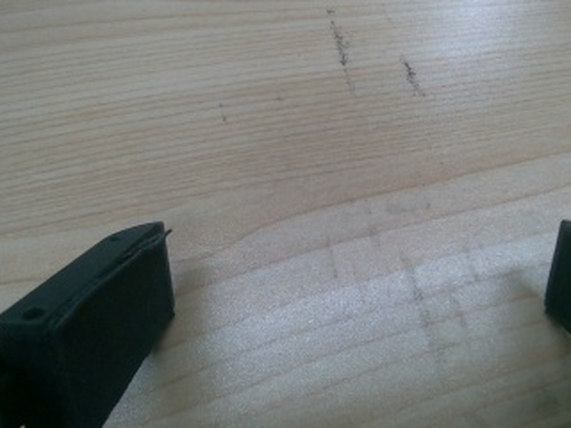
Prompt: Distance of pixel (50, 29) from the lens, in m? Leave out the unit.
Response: 0.151

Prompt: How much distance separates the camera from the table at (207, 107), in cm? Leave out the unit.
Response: 13.0

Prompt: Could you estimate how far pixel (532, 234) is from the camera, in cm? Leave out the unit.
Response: 10.3

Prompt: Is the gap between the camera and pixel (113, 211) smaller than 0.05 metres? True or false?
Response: false

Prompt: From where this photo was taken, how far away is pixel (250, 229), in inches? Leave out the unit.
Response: 4.4

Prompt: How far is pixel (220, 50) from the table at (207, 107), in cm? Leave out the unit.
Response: 2.6

